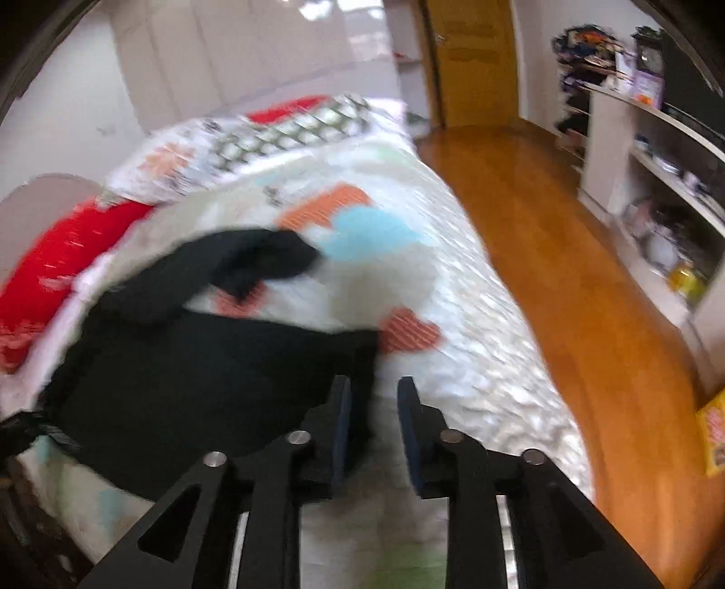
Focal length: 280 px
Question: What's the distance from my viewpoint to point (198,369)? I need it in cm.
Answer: 19.4 cm.

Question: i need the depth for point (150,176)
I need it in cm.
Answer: 52.2 cm.

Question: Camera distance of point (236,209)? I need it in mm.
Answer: 394 mm.

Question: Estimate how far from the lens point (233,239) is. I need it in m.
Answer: 0.251 m.

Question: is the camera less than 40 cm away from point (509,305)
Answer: Yep.

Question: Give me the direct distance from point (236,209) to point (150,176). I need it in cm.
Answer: 45.7 cm.

